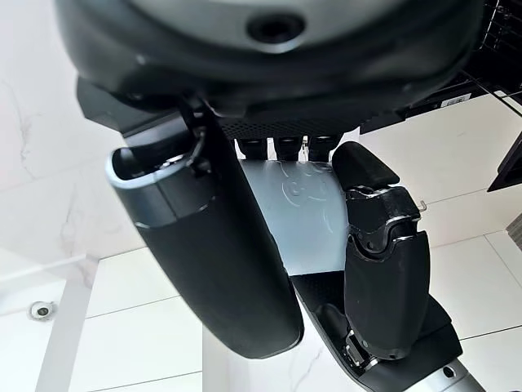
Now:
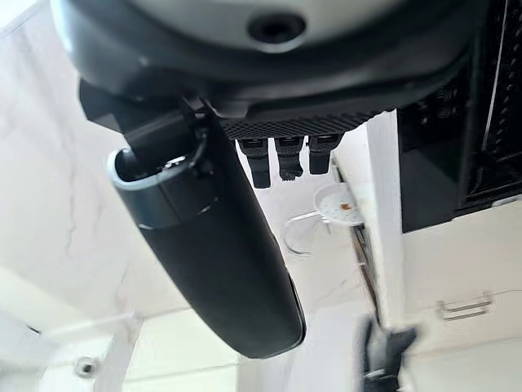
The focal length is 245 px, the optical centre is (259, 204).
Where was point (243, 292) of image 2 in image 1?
on the gripper
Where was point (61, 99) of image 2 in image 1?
out of view
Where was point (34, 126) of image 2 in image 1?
out of view
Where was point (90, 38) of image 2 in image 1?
on the gripper
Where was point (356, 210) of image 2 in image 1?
hidden
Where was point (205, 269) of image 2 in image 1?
on the gripper
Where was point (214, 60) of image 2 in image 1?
on the gripper
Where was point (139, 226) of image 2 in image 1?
on the gripper
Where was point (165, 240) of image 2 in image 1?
on the gripper
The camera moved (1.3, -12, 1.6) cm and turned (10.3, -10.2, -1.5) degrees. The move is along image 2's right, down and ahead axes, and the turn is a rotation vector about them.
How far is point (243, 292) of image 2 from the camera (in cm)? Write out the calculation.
Match in image 1: it moves with the camera, so can't triangulate
Depth ≈ 7.9 cm
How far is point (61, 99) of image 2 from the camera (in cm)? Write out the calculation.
Match in image 1: out of view, so can't triangulate
Depth ≈ 73.7 cm
